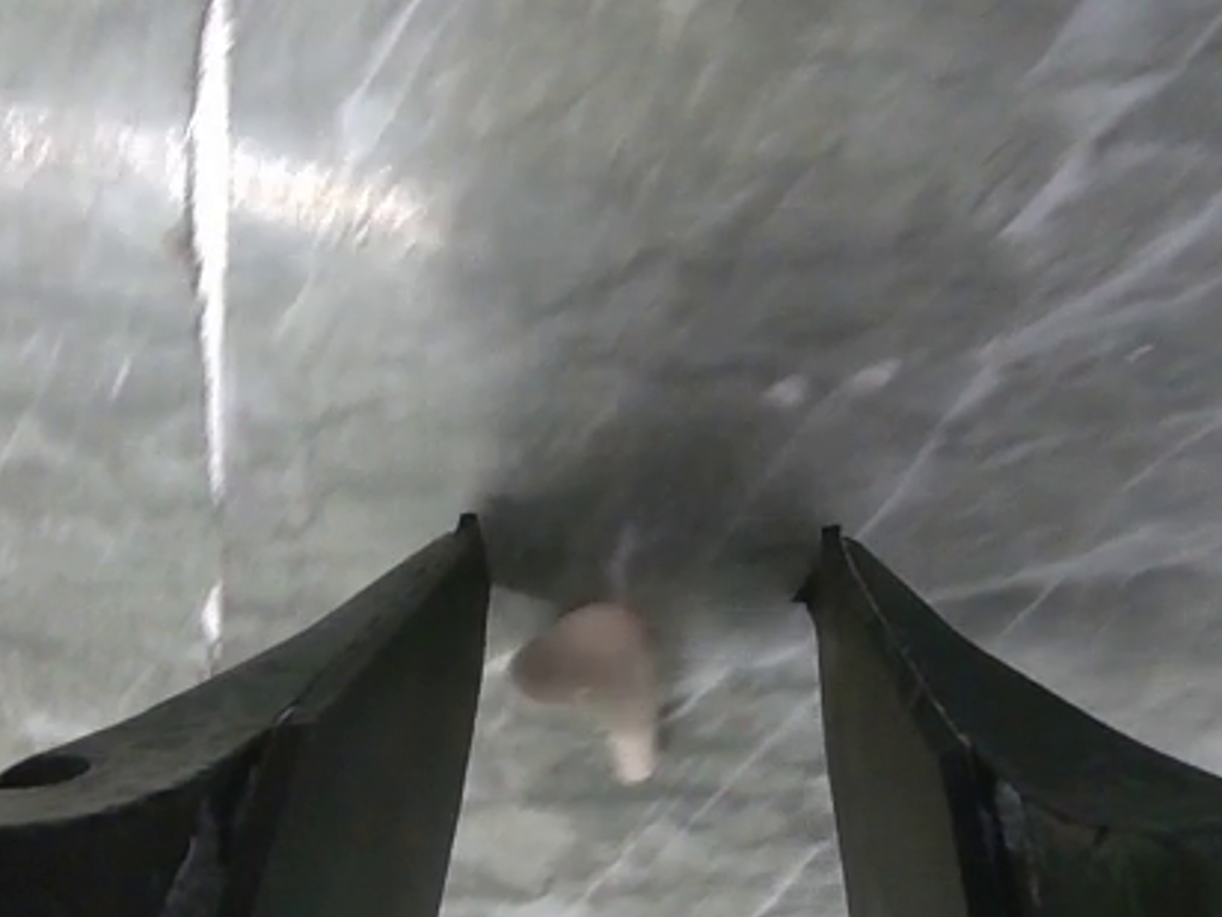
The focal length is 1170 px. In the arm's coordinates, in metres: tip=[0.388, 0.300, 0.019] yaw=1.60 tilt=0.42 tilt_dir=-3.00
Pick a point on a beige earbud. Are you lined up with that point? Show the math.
Beige earbud: pixel (594, 657)
Going straight down, the gripper lands at: (646, 547)
Gap right in the image ≈ -0.006 m
Gap up in the image ≈ -0.016 m
Image right, in the arm's axes = (cos(yaw), sin(yaw)) = (cos(1.60), sin(1.60)) = (-0.029, 1.000)
Image up, in the arm's axes = (-sin(yaw), cos(yaw)) = (-1.000, -0.029)
Move = gap right × image right + gap up × image up = -0.006 × (-0.029, 1.000) + (-0.016) × (-1.000, -0.029) = (0.016, -0.006) m
Target = tip + move = (0.388, 0.300) + (0.016, -0.006) = (0.404, 0.294) m
Distance to move = √(0.016² + (-0.006)²) = 0.017 m
Lined up (within 0.02 m)? 0.017 < 0.02, so yes
